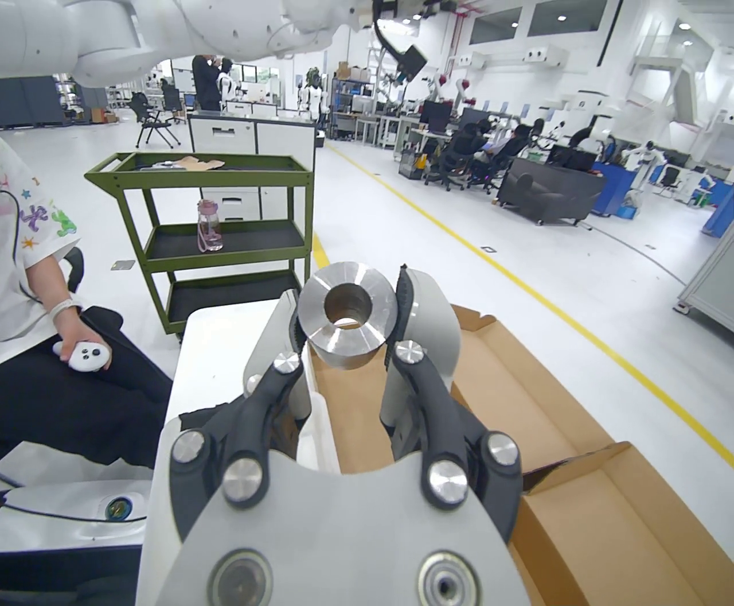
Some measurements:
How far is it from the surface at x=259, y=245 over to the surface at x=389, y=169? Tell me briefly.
Roughly 3.7 m in a straight line.
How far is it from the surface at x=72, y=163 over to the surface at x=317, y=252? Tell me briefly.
Roughly 3.4 m in a straight line.
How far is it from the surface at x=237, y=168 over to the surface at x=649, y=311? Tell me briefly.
Roughly 2.8 m in a straight line.
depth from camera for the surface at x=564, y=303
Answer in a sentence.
The depth is 1.8 m.
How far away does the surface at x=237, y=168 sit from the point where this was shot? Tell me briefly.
Depth: 1.2 m.
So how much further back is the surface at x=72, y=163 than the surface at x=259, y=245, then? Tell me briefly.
Around 1.8 m, I think.
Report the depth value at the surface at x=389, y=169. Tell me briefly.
4.4 m, roughly.
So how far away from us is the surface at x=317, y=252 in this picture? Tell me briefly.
2.0 m or so.
